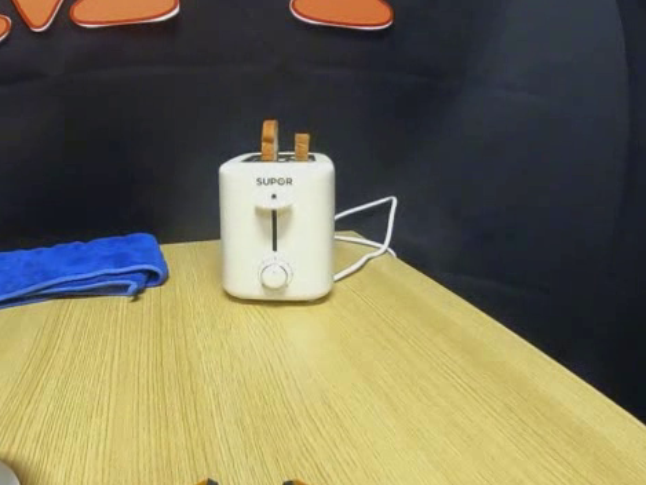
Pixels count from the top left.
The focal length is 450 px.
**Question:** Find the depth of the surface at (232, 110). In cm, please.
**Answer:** The depth is 68.0cm.

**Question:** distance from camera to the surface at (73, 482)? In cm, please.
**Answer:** Depth: 19.9cm.

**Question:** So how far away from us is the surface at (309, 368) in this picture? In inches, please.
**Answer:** Its depth is about 14.7in.

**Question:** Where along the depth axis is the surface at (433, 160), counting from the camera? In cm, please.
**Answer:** The surface at (433, 160) sits about 85.0cm away.

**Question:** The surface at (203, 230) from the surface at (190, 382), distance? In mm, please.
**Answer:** They're about 449mm apart.

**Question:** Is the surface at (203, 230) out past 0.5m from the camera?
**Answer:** Yes

